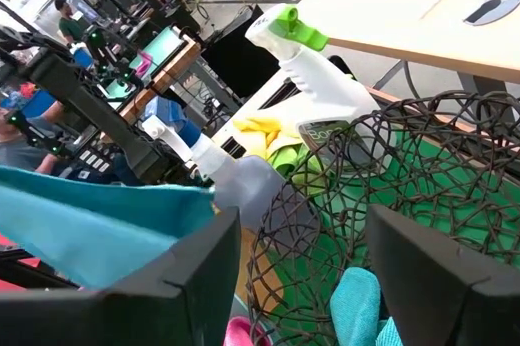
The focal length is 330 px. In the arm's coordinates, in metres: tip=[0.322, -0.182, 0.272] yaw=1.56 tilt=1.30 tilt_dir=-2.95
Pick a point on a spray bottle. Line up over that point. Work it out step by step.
Spray bottle: pixel (278, 32)
Spot straight below the gripper: below the image
Error right in the image ≈ -0.016 m
Error up in the image ≈ 0.268 m
Image right, in the arm's axes = (cos(yaw), sin(yaw)) = (cos(1.56), sin(1.56)) = (0.011, 1.000)
Image up, in the arm's axes = (-sin(yaw), cos(yaw)) = (-1.000, 0.011)
Move = error right × image right + error up × image up = -0.016 × (0.011, 1.000) + 0.268 × (-1.000, 0.011) = (-0.268, -0.013) m
Target = tip + move = (0.322, -0.182) + (-0.268, -0.013) = (0.054, -0.195) m
Length of the move = √((-0.268)² + (-0.013)²) = 0.268 m
Lined up before the move (within 0.02 m)? 0.268 ≥ 0.02, so no
